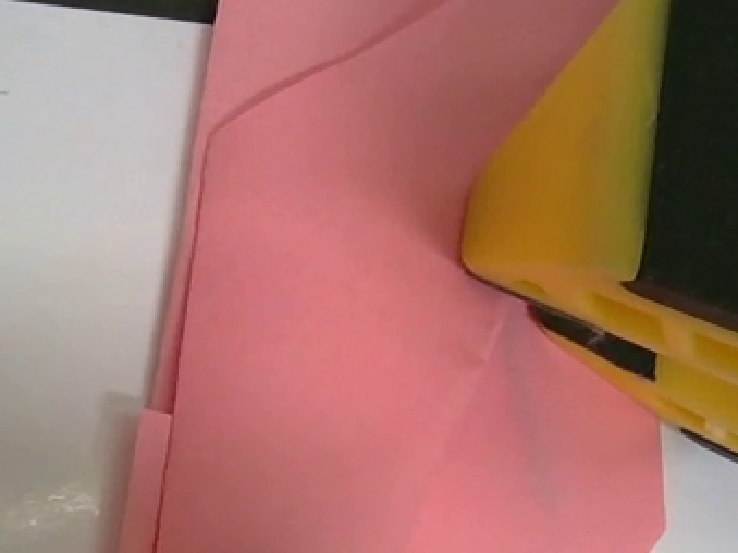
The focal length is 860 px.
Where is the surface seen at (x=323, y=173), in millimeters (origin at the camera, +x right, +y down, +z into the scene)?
(-6, -14, 122)

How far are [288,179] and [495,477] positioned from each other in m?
0.053

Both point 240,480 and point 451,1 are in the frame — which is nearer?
point 240,480

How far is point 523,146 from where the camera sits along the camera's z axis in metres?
0.114

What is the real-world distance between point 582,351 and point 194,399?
0.205 feet

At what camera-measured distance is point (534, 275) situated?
10.5 cm

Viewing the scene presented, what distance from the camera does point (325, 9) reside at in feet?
0.425

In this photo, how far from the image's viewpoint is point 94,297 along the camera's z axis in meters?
0.099

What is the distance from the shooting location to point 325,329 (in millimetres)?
116

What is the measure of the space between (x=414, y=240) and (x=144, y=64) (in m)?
0.045

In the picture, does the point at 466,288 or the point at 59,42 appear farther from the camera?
the point at 466,288

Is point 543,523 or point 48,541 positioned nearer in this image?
point 48,541

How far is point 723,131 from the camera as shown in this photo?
3.47 inches

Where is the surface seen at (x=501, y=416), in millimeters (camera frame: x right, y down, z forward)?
(20, 21, 131)

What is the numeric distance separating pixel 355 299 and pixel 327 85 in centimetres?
3.1

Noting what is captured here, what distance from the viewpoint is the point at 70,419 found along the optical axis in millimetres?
93

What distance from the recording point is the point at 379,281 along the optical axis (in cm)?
12.3

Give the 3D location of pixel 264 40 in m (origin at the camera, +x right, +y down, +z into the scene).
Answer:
(-0.014, -0.032, 0.122)

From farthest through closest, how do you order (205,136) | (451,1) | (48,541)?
(451,1) → (205,136) → (48,541)

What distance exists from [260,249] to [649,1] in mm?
54

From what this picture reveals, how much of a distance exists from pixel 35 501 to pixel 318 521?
0.036m

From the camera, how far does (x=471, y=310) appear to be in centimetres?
13.1

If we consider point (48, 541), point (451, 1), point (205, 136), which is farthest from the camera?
point (451, 1)
